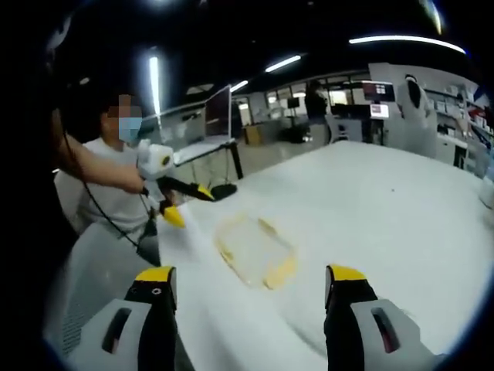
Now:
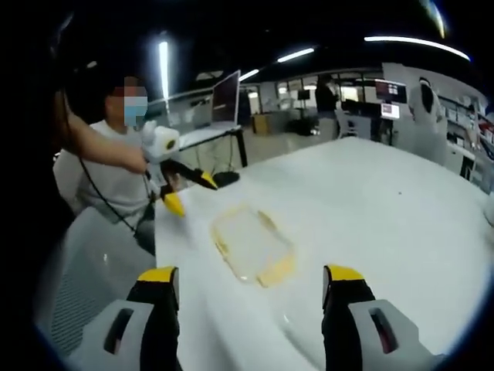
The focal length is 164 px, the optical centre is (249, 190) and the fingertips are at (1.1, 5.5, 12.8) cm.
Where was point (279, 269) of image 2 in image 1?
[282, 271]
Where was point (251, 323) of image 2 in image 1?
[260, 324]
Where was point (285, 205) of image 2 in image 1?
[284, 212]
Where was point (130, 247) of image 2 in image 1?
[136, 262]
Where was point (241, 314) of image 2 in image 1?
[250, 316]
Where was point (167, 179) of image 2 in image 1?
[165, 195]
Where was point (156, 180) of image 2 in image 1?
[154, 196]
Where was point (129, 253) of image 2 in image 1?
[135, 267]
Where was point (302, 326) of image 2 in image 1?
[309, 323]
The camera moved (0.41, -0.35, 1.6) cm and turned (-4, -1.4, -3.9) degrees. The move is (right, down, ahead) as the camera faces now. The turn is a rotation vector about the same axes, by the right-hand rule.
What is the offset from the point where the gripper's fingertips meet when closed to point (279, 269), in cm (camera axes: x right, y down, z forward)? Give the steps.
In image 1: (282, 271)
Lens distortion: small
Corrected for the turn = (282, 271) rotated by (4, 1.4, 3.9) degrees = (280, 260)
Parallax in y = 260 - 269 = -9 px, too small to triangulate
Depth by eye ≈ 22.5 cm
Right of the camera ≈ 4.5 cm
Down from the camera ≈ 11.9 cm
From the fingertips = (right, down, depth) - fingertips = (4.5, 11.9, 22.5) - (1.1, 5.5, 12.8) = (3.4, 6.4, 9.7) cm
If I closed now, would that point be between the fingertips? no
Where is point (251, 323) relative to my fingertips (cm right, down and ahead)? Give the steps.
In image 1: (260, 324)
Lens distortion: large, but it has little effect on this depth
Corrected for the turn = (260, 324) rotated by (4, 1.4, 3.9) degrees = (255, 307)
Parallax in y = 307 - 323 = -16 px
Pixels from centre = 307 - 190 = 117 px
Depth = (focal length * move down - pixels from centre * move ahead) / parallax = (164 * (-0.35) - 117 * 1.6) / (-16) = (-57.4 - 187.2) / (-16) = -244.6 / (-16) = 15.3 cm
Right of the camera ≈ 0.2 cm
Down from the camera ≈ 16.4 cm
From the fingertips = (right, down, depth) - fingertips = (0.2, 16.4, 15.3) - (1.1, 5.5, 12.8) = (-0.9, 10.9, 2.5) cm
If I closed now, would that point be between the fingertips? no
